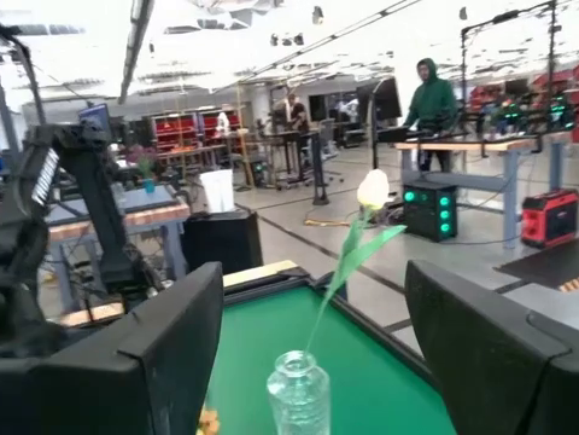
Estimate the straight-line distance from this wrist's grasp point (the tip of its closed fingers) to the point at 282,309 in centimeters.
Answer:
73.1

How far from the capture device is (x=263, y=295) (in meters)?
0.892

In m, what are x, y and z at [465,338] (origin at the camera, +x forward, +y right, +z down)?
(0.082, 0.036, 0.025)

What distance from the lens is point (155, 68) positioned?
15.846 feet

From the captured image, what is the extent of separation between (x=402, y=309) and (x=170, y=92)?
396.2 centimetres

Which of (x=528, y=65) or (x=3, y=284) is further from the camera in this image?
(x=528, y=65)

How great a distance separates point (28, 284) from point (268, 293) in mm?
547

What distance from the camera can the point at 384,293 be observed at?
275.2 centimetres

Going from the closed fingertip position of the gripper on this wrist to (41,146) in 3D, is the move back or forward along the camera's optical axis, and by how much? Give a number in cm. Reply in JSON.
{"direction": "forward", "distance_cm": 38.5}

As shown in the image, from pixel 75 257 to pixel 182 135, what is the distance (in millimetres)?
3300

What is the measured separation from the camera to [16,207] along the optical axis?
0.438 metres

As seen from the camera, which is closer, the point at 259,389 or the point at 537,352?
the point at 537,352

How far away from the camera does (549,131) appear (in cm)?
338.4

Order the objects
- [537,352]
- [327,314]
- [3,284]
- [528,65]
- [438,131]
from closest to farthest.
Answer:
1. [537,352]
2. [3,284]
3. [327,314]
4. [438,131]
5. [528,65]

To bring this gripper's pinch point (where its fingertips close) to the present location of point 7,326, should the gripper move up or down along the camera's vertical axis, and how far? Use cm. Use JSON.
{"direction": "down", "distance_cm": 9.5}

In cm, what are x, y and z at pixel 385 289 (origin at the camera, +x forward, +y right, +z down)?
(279.2, 67.0, 50.5)

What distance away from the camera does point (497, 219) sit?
3985 millimetres

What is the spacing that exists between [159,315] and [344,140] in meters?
5.627

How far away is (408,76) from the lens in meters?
4.369

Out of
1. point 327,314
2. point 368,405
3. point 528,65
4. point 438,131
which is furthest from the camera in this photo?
point 528,65

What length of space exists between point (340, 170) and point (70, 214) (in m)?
4.168

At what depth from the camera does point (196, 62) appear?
193.98 inches

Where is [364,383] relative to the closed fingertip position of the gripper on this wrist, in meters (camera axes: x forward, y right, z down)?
(0.457, 0.102, 0.220)

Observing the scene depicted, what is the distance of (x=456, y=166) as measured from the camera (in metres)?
3.845

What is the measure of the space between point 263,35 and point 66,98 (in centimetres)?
254.2

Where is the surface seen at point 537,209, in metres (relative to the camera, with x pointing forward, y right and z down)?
(3.196, 1.967, -0.062)
